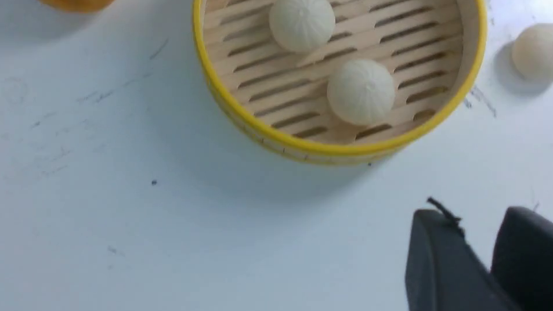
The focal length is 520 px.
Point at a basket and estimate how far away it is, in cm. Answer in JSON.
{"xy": [473, 13], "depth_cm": 40.3}
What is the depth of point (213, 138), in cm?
44.1
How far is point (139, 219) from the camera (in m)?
0.425
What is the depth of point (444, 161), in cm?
44.4
